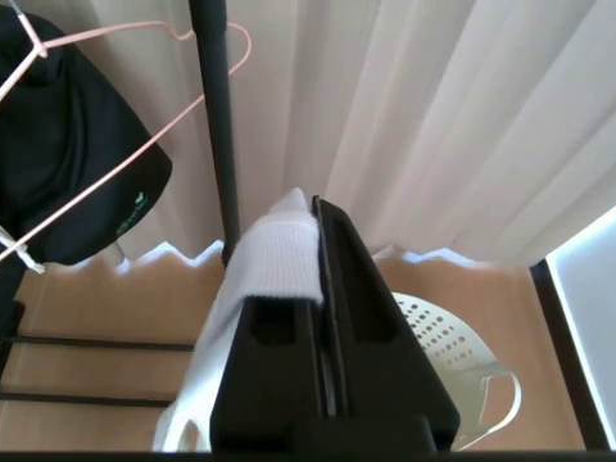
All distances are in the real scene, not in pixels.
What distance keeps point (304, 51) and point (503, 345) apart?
112.4cm

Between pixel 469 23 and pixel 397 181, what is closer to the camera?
pixel 469 23

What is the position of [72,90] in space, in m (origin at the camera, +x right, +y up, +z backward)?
(-0.302, 0.181, -0.506)

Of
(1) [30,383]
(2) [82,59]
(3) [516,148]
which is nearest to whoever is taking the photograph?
(2) [82,59]

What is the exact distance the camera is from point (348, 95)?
80.7cm

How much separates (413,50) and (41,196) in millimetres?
632

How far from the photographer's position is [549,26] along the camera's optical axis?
686 millimetres

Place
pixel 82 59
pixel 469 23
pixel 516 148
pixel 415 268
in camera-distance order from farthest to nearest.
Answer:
pixel 415 268, pixel 516 148, pixel 469 23, pixel 82 59

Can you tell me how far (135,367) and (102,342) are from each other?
0.136 m

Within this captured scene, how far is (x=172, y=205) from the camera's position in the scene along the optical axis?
114.5 cm

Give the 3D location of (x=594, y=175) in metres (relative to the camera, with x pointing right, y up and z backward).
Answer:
(0.675, 0.132, -1.023)

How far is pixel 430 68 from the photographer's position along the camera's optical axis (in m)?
0.759

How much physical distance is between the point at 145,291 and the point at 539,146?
1.185 m

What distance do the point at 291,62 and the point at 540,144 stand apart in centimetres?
57.1

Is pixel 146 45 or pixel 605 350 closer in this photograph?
pixel 146 45

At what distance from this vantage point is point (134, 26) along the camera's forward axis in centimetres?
67.1

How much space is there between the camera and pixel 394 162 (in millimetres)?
994

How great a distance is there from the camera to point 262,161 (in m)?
1.003

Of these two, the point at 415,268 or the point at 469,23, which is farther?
the point at 415,268

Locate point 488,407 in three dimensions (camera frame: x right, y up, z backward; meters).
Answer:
(0.422, -0.414, -1.001)

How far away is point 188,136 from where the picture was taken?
93.8 centimetres

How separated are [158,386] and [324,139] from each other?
2.807ft

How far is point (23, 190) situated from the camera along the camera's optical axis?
495 mm
